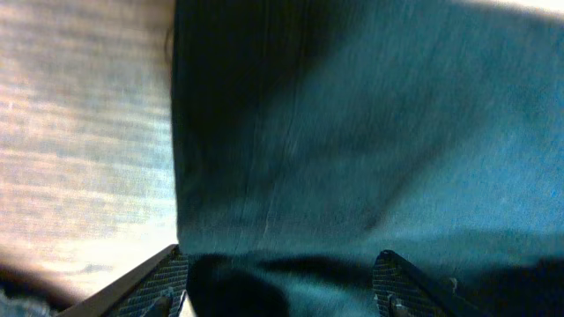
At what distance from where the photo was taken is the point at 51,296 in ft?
0.585

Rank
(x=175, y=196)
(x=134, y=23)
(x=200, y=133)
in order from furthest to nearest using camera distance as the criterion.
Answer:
(x=175, y=196) > (x=200, y=133) > (x=134, y=23)

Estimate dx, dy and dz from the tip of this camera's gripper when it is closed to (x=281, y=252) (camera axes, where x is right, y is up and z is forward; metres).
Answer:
(0.000, -0.011, 0.042)

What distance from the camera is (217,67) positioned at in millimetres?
76

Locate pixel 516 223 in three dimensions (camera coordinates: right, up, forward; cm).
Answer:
(10.6, -2.9, 12.9)

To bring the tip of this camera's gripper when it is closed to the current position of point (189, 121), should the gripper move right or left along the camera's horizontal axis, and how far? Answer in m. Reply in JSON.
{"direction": "left", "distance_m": 0.028}

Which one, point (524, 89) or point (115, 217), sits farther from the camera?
point (115, 217)

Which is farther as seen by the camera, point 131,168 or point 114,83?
point 131,168

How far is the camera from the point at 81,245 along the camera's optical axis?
138mm

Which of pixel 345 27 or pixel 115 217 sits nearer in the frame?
pixel 345 27

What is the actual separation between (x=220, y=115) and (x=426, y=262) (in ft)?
0.443

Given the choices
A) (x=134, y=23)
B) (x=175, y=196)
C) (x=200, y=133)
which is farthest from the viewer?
(x=175, y=196)

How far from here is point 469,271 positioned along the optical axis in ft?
0.527

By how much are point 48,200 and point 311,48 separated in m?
0.118

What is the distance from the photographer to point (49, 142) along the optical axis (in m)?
0.093

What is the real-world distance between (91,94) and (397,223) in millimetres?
122

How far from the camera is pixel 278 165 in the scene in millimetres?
102

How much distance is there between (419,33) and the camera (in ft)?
0.238

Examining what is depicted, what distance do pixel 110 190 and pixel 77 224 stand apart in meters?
0.034

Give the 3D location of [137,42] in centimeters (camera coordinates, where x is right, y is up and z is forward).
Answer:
(-3.7, 2.9, 7.1)

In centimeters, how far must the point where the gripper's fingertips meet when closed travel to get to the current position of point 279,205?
2.5

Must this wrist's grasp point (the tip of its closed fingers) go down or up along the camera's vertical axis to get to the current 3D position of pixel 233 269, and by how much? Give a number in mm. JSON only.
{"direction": "down", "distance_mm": 22}

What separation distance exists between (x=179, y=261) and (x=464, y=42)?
0.338ft

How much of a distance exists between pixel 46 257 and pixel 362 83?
0.568 feet

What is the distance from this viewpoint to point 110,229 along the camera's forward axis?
0.423 feet

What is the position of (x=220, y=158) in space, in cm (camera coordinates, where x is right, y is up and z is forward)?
(-2.1, 0.0, 9.8)

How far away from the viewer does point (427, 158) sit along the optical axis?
0.100 m
